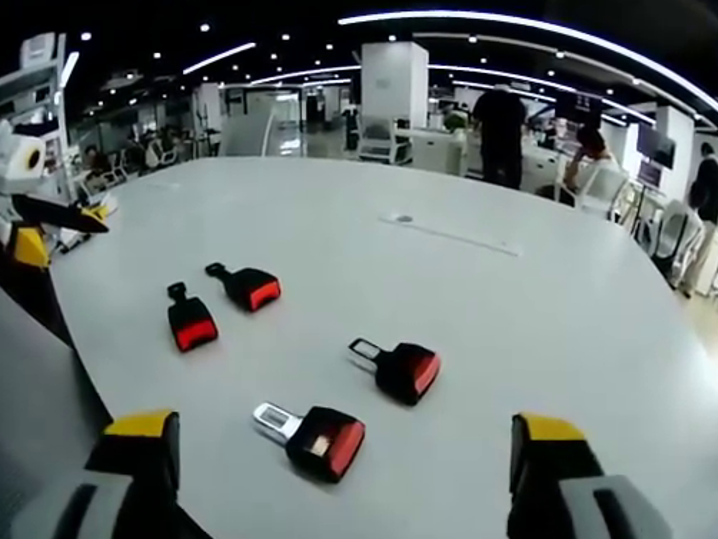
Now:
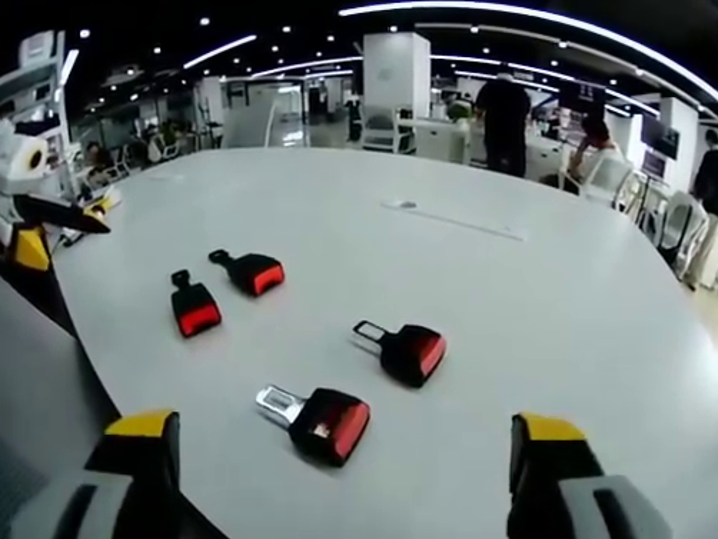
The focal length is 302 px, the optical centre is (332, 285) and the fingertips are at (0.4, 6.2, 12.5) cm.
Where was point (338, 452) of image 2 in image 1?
[333, 469]
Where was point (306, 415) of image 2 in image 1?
[302, 433]
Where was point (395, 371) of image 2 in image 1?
[390, 388]
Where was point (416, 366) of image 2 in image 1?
[411, 385]
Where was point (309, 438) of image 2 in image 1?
[305, 455]
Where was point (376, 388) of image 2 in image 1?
[372, 406]
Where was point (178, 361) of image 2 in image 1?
[174, 374]
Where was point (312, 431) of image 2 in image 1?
[308, 449]
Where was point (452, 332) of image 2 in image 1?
[446, 348]
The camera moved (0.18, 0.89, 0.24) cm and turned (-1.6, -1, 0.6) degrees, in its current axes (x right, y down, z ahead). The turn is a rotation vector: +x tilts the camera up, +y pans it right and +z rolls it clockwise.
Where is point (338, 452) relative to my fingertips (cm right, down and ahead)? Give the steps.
Same point in image 1: (333, 469)
Lens distortion: too large to triangulate
Depth ≈ 17.9 cm
Right of the camera ≈ 0.4 cm
Down from the camera ≈ 11.1 cm
Offset = (right, down, depth) − fingertips = (0.4, 11.1, 17.9) − (0.4, 6.2, 12.5) = (0.0, 4.9, 5.4) cm
Between the fingers? no
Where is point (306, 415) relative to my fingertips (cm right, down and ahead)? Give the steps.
Same point in image 1: (302, 433)
Lens distortion: small
Corrected for the turn = (302, 433) rotated by (1.6, 1, -0.6) degrees = (309, 423)
Shift in y = 423 − 415 = 8 px, too small to triangulate
Depth ≈ 20.2 cm
Right of the camera ≈ -1.8 cm
Down from the camera ≈ 9.3 cm
Offset = (right, down, depth) − fingertips = (-1.8, 9.3, 20.2) − (0.4, 6.2, 12.5) = (-2.2, 3.1, 7.7) cm
Between the fingers? no
